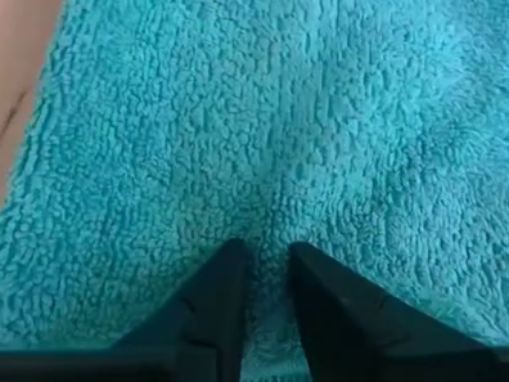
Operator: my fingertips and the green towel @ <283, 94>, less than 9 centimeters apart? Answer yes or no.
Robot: Yes.
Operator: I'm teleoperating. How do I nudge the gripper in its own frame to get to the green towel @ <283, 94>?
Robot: 0.1 centimeters right, then 4.0 centimeters up, then 1.5 centimeters forward.
